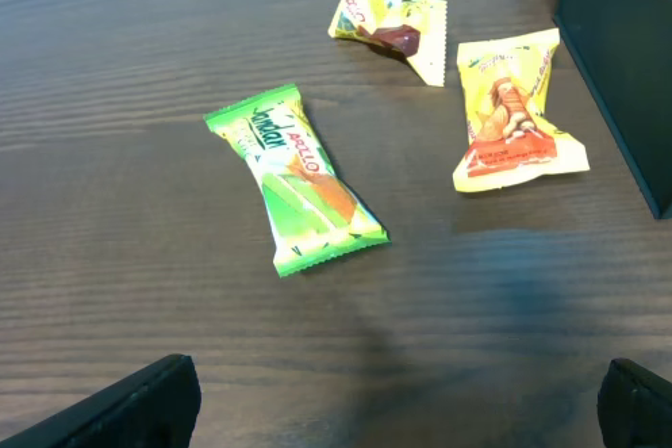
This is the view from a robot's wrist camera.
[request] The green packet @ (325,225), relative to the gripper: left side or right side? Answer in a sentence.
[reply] With respect to the fingers, the green packet @ (325,225) is located on the left.
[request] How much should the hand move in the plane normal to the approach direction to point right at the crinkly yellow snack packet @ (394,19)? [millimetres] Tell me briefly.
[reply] The gripper should go 1 mm left and 67 mm up.
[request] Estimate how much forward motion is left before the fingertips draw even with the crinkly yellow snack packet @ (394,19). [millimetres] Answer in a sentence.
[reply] The gripper's remaining advance to be level with the crinkly yellow snack packet @ (394,19) is 249 mm.
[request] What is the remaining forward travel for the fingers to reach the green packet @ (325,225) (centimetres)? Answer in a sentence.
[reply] Along where the gripper points, the separation between its tips and the green packet @ (325,225) is 12.0 cm.
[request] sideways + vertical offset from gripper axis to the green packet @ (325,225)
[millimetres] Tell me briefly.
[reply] You'd move 33 mm left and 21 mm down.
